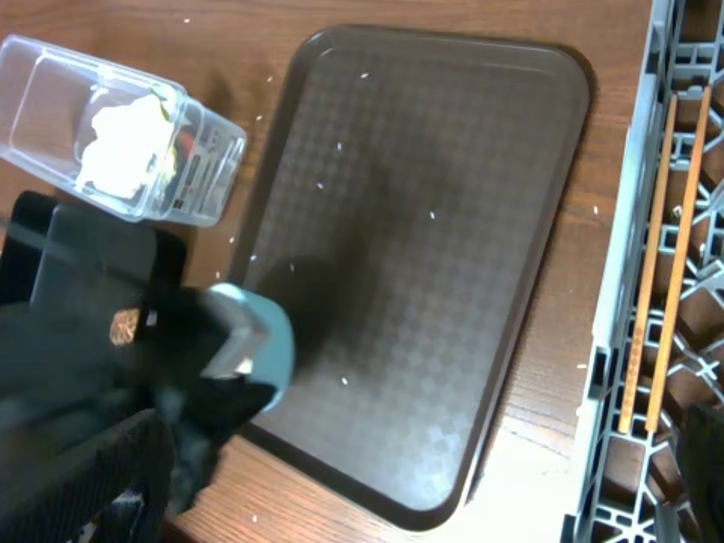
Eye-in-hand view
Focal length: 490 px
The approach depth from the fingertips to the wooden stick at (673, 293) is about 8.7 in.
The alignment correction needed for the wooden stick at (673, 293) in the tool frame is 6.4 in right and 3.2 in down.
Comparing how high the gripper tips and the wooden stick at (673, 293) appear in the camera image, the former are lower.
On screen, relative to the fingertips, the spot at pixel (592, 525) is lower.
